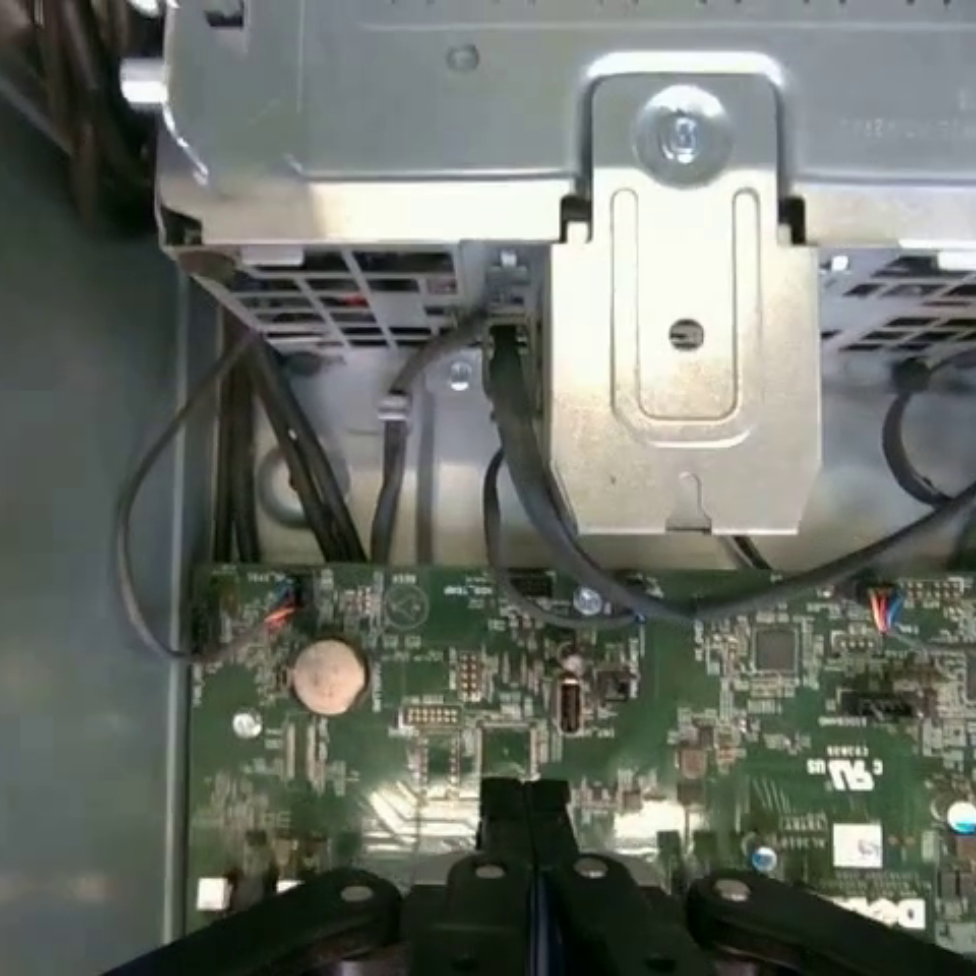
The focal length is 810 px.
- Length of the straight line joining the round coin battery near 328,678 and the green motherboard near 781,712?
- 12.4 cm
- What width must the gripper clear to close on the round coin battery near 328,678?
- 2.2 cm
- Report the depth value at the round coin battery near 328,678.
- 21.8 cm
